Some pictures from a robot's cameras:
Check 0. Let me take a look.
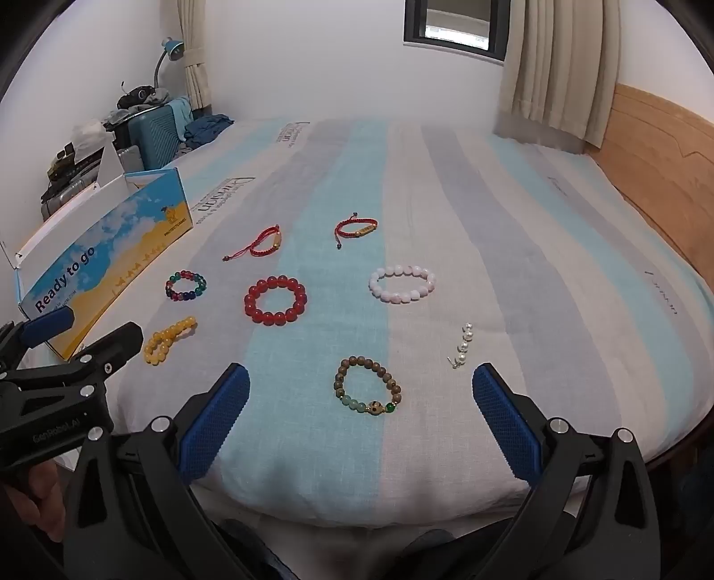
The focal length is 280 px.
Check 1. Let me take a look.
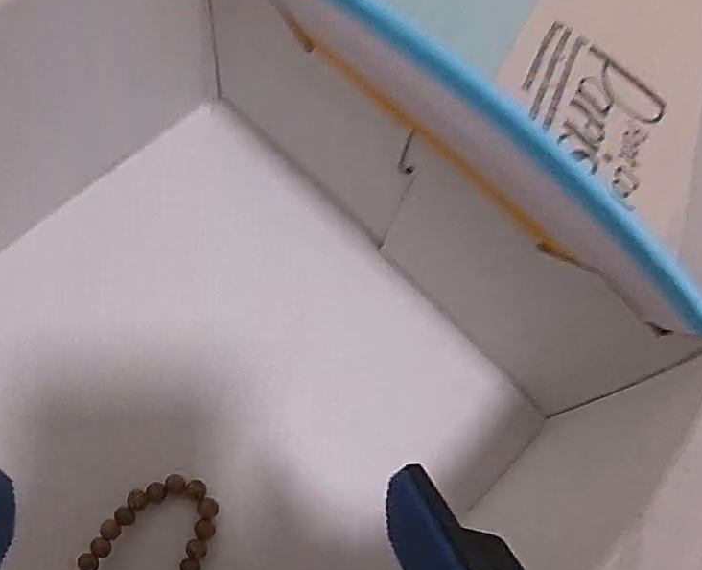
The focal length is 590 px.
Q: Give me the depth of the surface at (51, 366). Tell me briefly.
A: Depth: 22.1 cm.
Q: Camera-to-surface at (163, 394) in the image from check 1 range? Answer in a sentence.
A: It's about 22.5 cm away.
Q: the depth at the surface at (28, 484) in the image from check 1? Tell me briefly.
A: About 20.0 cm.
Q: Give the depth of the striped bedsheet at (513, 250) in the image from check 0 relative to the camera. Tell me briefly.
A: Depth: 41.9 cm.
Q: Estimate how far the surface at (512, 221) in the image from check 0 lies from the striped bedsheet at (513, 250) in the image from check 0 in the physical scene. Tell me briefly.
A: roughly 12.7 cm
